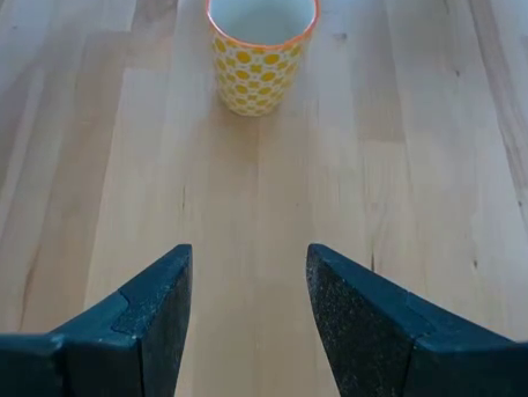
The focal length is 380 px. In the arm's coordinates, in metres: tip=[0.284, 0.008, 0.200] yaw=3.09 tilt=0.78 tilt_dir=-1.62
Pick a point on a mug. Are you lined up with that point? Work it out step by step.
Mug: pixel (262, 13)
Where the gripper would land if lowered straight down: (227, 326)
Offset right in the image: about 0.032 m
Offset up in the image: about 0.251 m
Image right, in the arm's axes = (cos(yaw), sin(yaw)) = (cos(3.09), sin(3.09)) = (-0.999, 0.052)
Image up, in the arm's axes = (-sin(yaw), cos(yaw)) = (-0.052, -0.999)
Move = offset right * image right + offset up * image up = 0.032 * (-0.999, 0.052) + 0.251 * (-0.052, -0.999) = (-0.045, -0.249) m
Target = tip + move = (0.284, 0.008) + (-0.045, -0.249) = (0.239, -0.241) m
Distance to move = sqrt((-0.045)^2 + (-0.249)^2) = 0.253 m
Lined up (within 0.02 m)? 0.253 >= 0.02, so no
